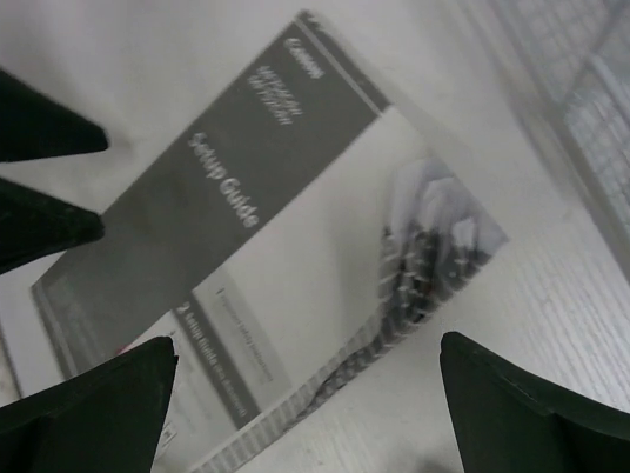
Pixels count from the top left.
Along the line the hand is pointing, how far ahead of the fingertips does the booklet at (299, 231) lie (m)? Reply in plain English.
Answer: Around 0.113 m forward.
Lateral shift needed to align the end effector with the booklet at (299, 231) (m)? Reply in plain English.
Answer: Roughly 0.008 m to the left.
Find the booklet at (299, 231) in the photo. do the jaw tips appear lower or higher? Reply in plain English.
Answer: In the photo, the jaw tips appear lower than the booklet at (299, 231).
